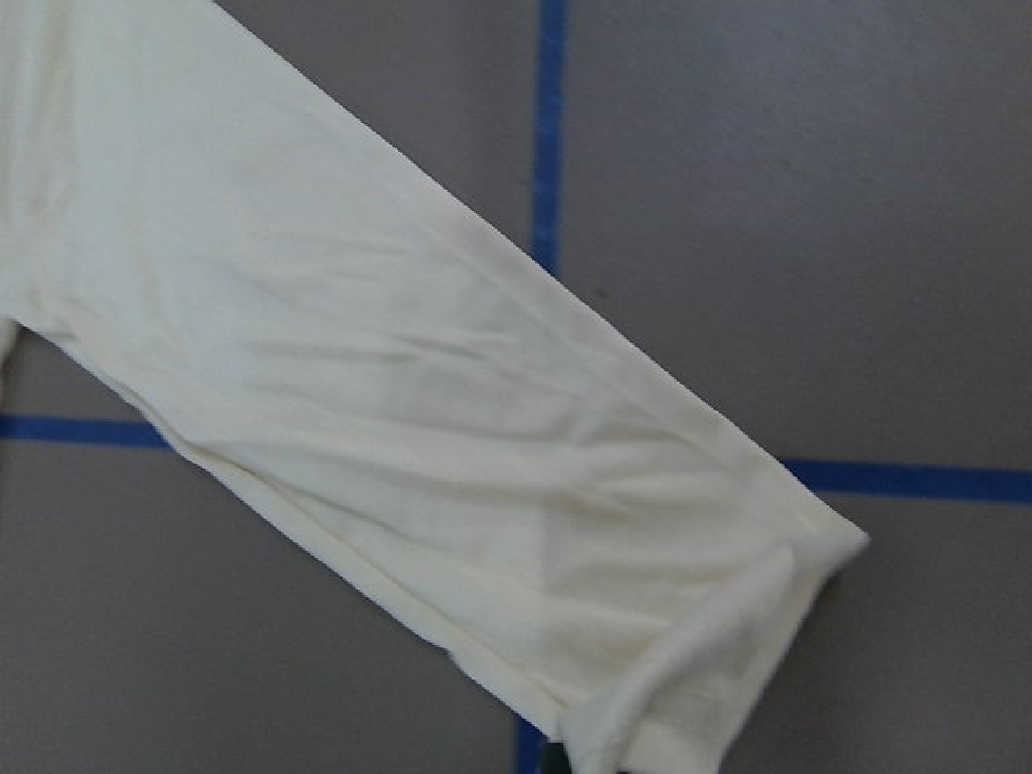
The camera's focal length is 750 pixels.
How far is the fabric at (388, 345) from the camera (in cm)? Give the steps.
Physical span ≈ 13.5 cm
Opposite edges: (258, 511), (486, 222)
Apparent span = √((486 - 258)² + (511 - 222)²) = 368 px
Distance from the camera = focal length · physical span / apparent span = 750 · 13.5 / 368 = 27.5 cm
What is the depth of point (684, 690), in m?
0.228
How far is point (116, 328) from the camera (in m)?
0.295
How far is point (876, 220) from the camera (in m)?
0.239
